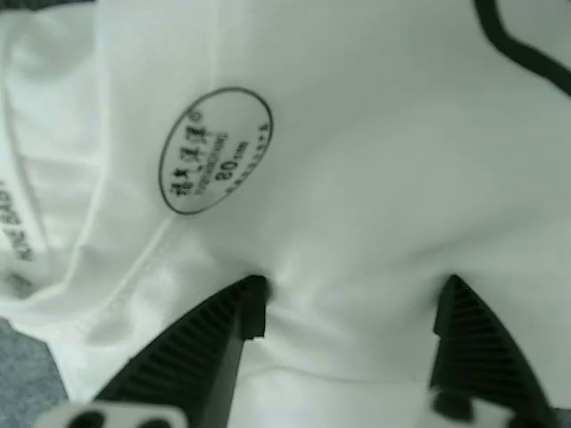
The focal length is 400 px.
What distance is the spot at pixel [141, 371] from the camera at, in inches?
4.1
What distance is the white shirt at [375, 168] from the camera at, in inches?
4.9
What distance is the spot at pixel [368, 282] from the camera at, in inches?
5.7
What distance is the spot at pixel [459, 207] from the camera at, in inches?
5.1
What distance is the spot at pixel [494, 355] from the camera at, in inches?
4.3
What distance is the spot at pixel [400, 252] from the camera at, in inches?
5.5
